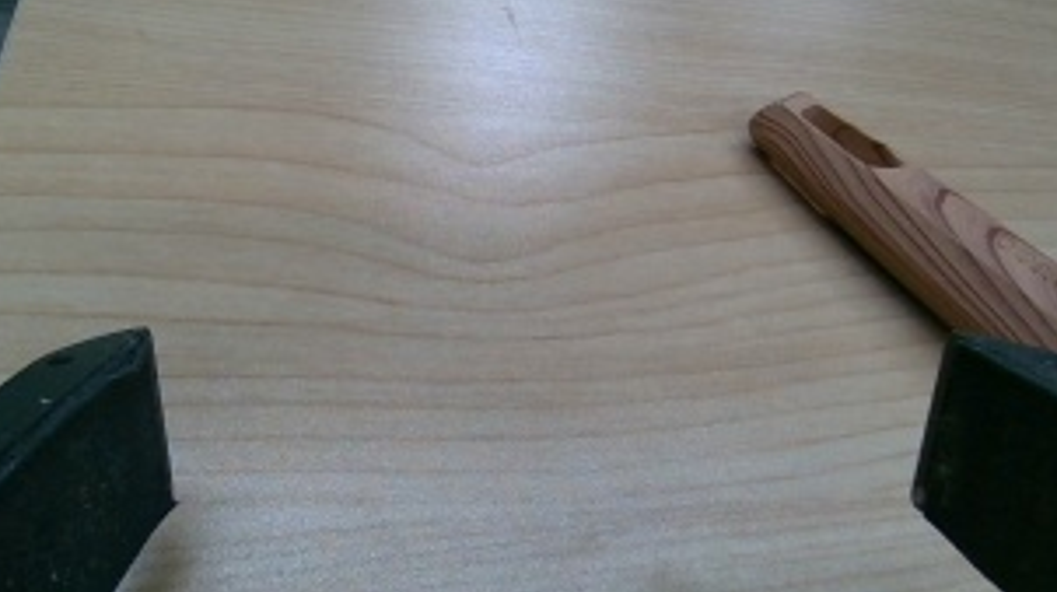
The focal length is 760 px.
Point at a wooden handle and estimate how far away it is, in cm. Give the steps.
Position in the image: (999, 292)
Endpoints: (942, 316), (1003, 230)
Span in the image = √((1003 - 942)² + (316 - 230)²) = 105 px
True span ≈ 1.9 cm
Depth = focal length × true span / span in the image = 760 × 1.9 / 105 = 13.8 cm
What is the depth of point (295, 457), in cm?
11.3
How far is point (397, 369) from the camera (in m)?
0.124
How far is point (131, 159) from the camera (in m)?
0.138
